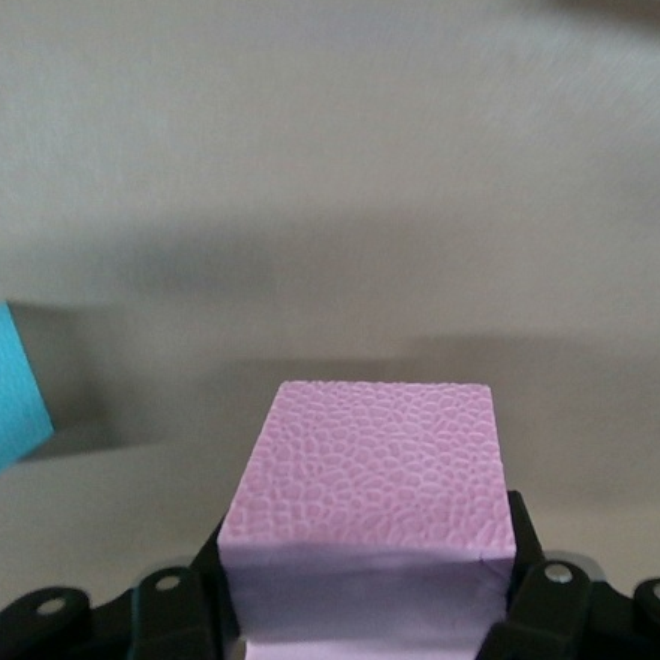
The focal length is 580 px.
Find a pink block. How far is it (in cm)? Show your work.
Position in the image: (365, 539)
Opposite edges: (225, 520), (509, 520)
Apparent size = 509 - 225 = 284 px
Actual size ≈ 5.9 cm
Depth = focal length × actual size / apparent size = 580 × 5.9 / 284 = 12.0 cm
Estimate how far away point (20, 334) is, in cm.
22.1
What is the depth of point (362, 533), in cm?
11.6
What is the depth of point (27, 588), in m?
0.252
